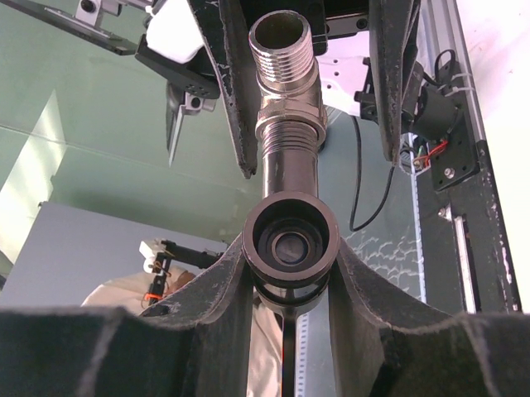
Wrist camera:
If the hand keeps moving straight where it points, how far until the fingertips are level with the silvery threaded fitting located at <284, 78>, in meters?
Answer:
0.025 meters
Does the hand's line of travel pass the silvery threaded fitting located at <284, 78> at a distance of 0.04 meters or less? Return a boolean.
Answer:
false
